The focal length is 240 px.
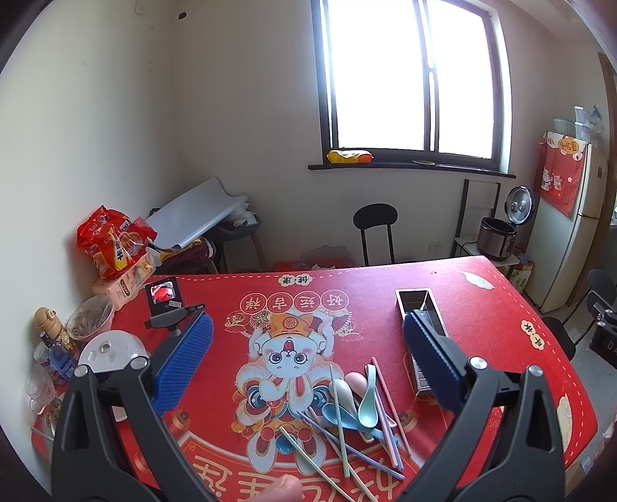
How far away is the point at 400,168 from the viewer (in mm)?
1272

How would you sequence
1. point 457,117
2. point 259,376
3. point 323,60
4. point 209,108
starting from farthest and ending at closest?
point 457,117 > point 209,108 > point 323,60 > point 259,376

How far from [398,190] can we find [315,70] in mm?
861

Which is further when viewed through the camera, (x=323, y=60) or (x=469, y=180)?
(x=469, y=180)

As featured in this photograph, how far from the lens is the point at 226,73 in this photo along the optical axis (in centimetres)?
102.0

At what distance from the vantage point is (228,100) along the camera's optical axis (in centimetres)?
110.2

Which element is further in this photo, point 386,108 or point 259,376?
point 386,108

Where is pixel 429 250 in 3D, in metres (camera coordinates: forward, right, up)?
(1.564, 0.876, -0.016)

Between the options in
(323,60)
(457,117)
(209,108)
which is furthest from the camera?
(457,117)

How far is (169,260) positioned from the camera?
0.830 m

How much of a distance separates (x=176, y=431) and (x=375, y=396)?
384 millimetres

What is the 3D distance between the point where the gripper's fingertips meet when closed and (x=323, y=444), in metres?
0.336

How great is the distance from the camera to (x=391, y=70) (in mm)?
1098

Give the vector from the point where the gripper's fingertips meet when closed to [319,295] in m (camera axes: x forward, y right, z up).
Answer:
(0.512, 0.030, -0.095)

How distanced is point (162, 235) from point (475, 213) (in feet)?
6.329

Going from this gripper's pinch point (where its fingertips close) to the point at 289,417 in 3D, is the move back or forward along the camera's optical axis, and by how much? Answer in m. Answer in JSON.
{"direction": "forward", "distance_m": 0.215}

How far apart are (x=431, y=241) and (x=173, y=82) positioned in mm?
2001

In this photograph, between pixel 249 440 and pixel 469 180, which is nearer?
pixel 249 440

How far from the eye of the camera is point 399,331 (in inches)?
19.90

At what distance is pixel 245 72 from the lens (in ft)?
3.376

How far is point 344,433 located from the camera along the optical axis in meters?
0.312

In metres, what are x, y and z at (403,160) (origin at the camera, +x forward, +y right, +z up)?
(1.334, 0.597, 0.548)

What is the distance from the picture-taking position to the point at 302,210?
4.585 ft

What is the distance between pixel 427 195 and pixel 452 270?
2.738 ft

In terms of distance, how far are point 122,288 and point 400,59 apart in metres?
1.833

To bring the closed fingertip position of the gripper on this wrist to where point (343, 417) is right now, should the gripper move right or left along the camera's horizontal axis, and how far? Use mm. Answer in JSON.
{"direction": "right", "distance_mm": 61}

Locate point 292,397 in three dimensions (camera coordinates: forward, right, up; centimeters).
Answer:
(38.4, -3.0, -28.0)
